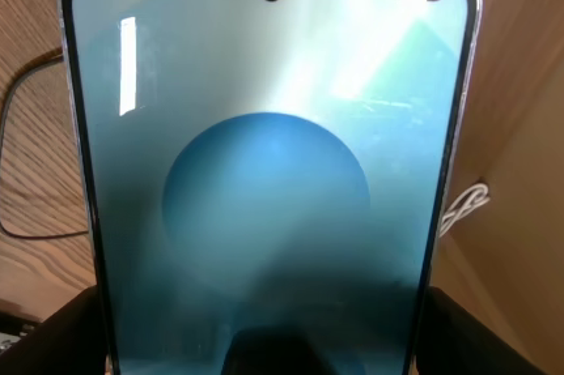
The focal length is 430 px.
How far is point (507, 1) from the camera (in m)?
0.380
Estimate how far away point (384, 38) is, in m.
0.072
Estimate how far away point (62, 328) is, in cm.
7.1
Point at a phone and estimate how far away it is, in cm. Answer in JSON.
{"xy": [270, 67], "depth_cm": 7.3}
